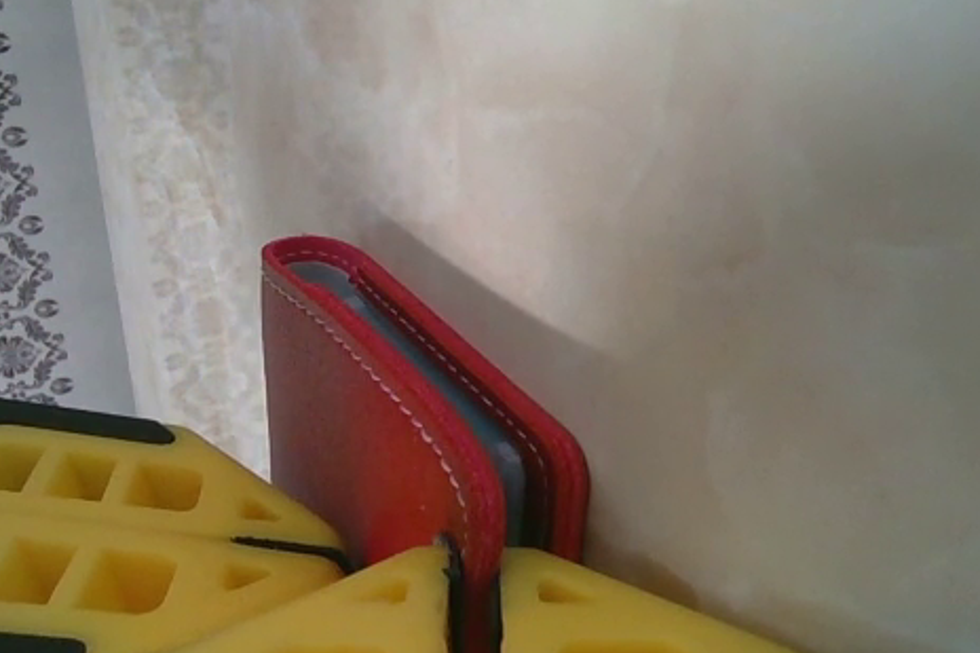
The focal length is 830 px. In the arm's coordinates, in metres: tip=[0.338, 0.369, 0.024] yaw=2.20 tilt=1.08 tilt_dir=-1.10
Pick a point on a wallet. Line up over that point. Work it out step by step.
Wallet: at (404, 436)
Going straight down, the gripper lands at: (566, 557)
Error right in the picture ≈ -0.013 m
Error up in the picture ≈ 0.014 m
Picture right, in the arm's axes = (cos(yaw), sin(yaw)) = (cos(2.20), sin(2.20)) = (-0.589, 0.808)
Picture up, in the arm's axes = (-sin(yaw), cos(yaw)) = (-0.808, -0.589)
Move = error right · picture right + error up · picture up = -0.013 · (-0.589, 0.808) + 0.014 · (-0.808, -0.589) = (-0.004, -0.019) m
New position = tip + move = (0.338, 0.369) + (-0.004, -0.019) = (0.334, 0.350) m
Length of the move = √((-0.004)² + (-0.019)²) = 0.019 m
Already lined up (within 0.02 m)? 0.019 < 0.02, so yes
